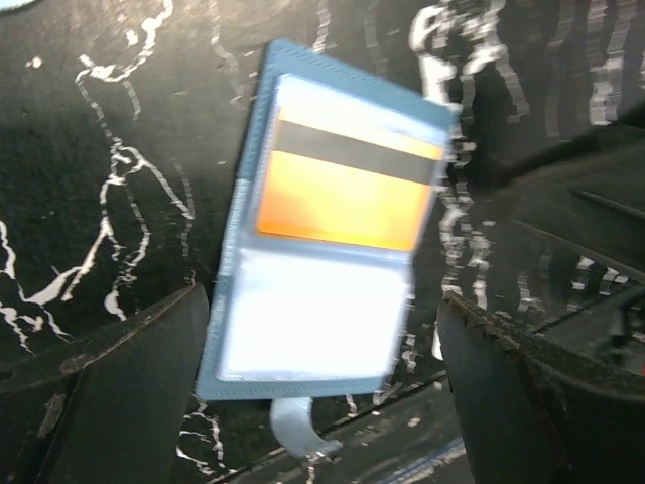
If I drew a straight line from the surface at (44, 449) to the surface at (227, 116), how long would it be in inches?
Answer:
5.5 inches.
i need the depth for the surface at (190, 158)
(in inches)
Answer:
6.9 inches.
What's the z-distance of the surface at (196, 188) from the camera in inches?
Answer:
7.1 inches.
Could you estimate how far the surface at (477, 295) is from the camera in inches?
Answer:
10.9 inches.
